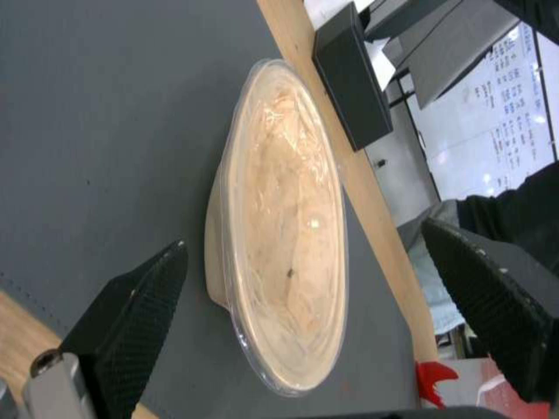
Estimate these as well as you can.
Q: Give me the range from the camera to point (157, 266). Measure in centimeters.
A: 9.5 centimeters
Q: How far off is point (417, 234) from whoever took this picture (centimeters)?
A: 120.3 centimeters
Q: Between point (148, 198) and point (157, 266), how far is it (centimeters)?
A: 8.8 centimeters
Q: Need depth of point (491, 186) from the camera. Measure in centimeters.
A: 247.4 centimeters
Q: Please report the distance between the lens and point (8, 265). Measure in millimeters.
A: 111 millimeters
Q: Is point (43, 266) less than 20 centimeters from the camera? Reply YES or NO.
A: YES
